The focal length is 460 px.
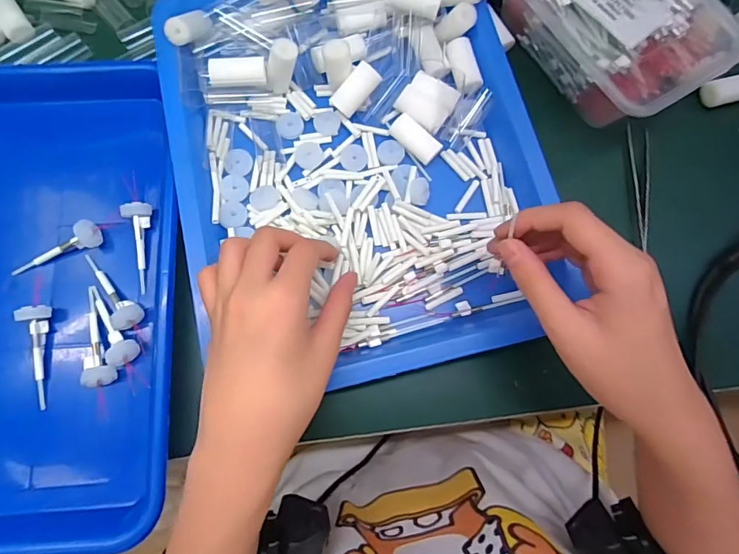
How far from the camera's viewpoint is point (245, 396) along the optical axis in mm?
240

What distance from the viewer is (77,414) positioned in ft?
1.02

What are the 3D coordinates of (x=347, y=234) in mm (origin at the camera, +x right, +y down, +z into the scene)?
(-16, -33, 334)

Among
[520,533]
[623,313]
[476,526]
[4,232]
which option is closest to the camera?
[623,313]

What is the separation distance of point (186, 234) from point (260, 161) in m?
0.08

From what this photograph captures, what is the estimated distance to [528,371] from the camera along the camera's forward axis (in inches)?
13.01

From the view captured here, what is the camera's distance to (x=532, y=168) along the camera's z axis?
1.080ft

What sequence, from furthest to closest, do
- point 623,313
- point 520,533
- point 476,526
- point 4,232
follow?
1. point 4,232
2. point 476,526
3. point 520,533
4. point 623,313

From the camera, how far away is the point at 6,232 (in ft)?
1.24

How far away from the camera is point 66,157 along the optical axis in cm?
42.1

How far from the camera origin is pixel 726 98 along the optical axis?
36.9 cm

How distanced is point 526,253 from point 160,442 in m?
0.25

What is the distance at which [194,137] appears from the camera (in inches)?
13.04

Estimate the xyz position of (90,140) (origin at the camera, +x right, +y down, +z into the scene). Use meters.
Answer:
(-0.275, -0.135, 0.431)

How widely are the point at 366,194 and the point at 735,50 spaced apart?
28.5 cm

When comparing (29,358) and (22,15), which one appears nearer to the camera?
(29,358)

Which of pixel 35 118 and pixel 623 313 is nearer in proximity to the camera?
pixel 623 313

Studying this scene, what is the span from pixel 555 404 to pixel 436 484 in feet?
0.45

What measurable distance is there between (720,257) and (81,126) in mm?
568

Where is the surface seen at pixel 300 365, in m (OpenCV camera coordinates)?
(-0.037, 0.046, 0.249)

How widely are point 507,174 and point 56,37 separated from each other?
0.38 meters

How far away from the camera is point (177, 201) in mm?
314
